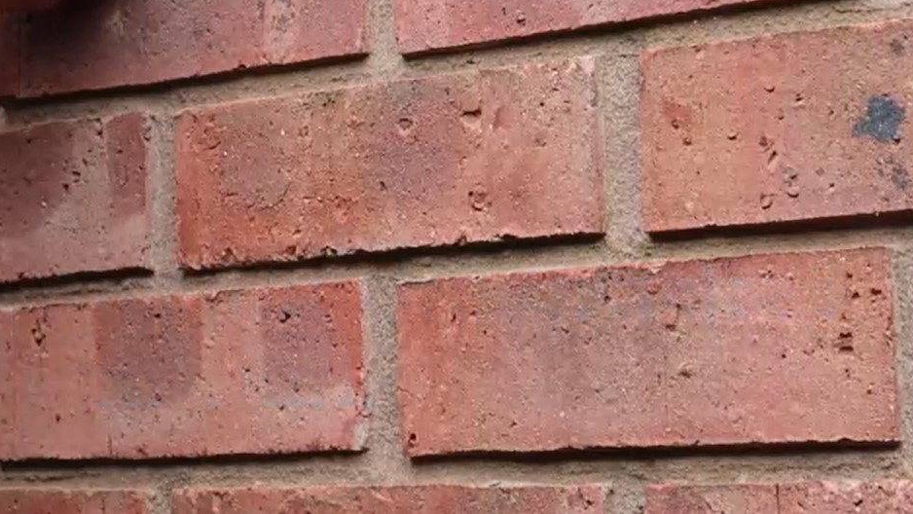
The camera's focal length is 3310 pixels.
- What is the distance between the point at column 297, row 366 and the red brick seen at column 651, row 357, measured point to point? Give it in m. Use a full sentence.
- The straight-line distance between the point at column 297, row 366 and the red brick seen at column 651, row 357 is 0.15 m.
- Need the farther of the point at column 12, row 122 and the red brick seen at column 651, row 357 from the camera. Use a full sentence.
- Of the point at column 12, row 122 and the red brick seen at column 651, row 357, the more distant from the viewpoint is the point at column 12, row 122.
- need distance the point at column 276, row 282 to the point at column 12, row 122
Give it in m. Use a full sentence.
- From the point at column 276, row 282 to the point at column 12, row 122 it is 0.15 m.
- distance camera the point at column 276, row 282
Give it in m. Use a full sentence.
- The point at column 276, row 282 lies at roughly 1.30 m from the camera.
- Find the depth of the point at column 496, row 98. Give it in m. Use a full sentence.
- From the look of it, the point at column 496, row 98 is 1.25 m from the camera.
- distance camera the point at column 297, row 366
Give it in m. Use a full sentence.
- The point at column 297, row 366 has a depth from the camera of 1.28 m.
